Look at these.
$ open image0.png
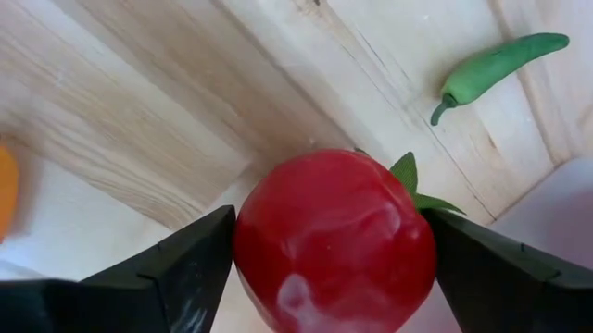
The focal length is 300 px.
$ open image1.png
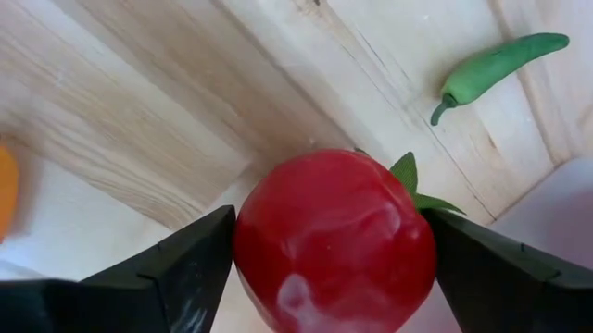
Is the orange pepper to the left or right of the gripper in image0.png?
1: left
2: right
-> 1: left
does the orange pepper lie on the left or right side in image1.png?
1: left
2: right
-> 1: left
